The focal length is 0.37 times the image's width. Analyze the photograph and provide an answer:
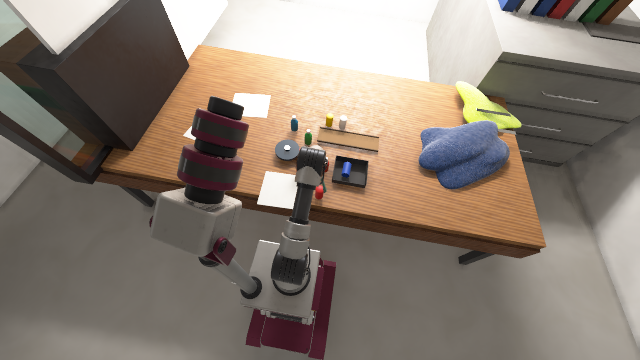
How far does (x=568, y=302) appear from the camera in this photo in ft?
6.84

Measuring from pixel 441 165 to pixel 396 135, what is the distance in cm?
38.6

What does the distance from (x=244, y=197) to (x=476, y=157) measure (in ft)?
5.18

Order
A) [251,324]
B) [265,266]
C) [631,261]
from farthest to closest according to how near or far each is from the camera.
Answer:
[631,261] > [251,324] > [265,266]

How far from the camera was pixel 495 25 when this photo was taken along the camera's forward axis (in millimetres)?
2027

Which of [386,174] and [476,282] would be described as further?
[476,282]

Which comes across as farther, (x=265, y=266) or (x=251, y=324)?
(x=251, y=324)

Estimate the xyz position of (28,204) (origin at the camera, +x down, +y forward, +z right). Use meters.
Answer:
(0.214, 2.217, -2.541)

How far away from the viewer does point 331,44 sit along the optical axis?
363.7 centimetres

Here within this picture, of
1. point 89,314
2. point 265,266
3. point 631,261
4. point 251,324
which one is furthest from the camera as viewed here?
point 631,261

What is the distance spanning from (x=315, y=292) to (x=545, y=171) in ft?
9.76

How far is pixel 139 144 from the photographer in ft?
5.63

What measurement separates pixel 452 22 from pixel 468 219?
8.284 feet

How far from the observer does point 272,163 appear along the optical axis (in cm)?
170.5

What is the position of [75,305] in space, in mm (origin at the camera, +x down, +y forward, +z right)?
(920, 1866, -1793)

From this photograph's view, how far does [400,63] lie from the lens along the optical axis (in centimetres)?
351.6

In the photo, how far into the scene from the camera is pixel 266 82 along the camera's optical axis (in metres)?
2.09

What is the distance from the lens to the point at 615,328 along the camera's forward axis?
6.596ft

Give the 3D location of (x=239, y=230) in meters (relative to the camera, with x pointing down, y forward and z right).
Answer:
(0.440, 2.217, -0.701)

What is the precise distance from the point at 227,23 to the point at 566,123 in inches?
167.52

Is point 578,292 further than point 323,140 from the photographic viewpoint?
Yes

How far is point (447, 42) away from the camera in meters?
2.97

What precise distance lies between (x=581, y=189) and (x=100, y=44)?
4.11 meters
